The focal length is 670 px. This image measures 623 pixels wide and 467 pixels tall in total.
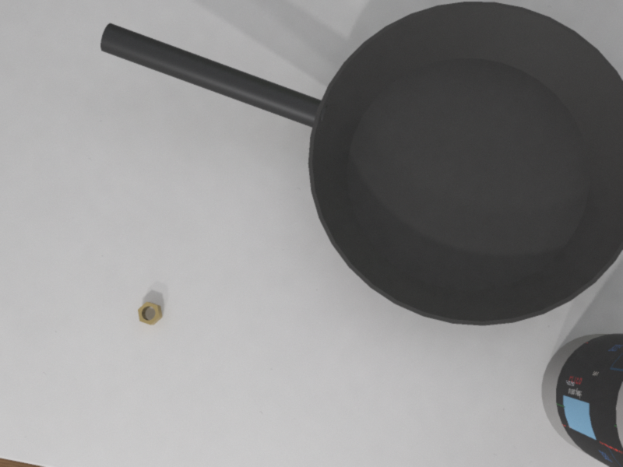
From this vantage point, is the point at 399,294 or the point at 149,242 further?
the point at 149,242

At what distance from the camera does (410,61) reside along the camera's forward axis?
53.1cm

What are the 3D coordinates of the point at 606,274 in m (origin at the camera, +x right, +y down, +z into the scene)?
(0.222, 0.031, 0.505)

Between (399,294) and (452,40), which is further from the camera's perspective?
(452,40)

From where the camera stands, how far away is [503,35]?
51.4 centimetres

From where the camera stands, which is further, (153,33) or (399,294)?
(153,33)

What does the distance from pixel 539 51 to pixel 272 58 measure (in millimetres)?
211

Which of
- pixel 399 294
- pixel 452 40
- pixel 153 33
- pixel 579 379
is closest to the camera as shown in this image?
pixel 579 379

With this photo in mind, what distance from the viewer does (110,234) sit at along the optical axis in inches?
21.46

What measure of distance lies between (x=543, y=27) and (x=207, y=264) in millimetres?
313

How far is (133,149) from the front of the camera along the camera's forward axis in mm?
554

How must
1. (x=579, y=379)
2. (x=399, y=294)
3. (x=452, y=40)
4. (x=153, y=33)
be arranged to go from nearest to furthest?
(x=579, y=379), (x=399, y=294), (x=452, y=40), (x=153, y=33)

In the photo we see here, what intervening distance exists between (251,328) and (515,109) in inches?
10.59

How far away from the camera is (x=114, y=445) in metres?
0.519

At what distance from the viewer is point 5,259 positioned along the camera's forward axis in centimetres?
55.0

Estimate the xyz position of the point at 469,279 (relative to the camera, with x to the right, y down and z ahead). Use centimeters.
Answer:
(12.0, 3.5, 51.0)

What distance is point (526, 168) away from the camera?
51.9 centimetres

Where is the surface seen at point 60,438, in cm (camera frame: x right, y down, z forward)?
(-19.6, 16.0, 52.4)

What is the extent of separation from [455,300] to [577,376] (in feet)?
0.337

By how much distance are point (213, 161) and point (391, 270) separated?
0.556ft

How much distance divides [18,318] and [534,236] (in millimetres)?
413

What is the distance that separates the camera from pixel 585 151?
516 mm

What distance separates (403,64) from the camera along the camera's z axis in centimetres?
53.1
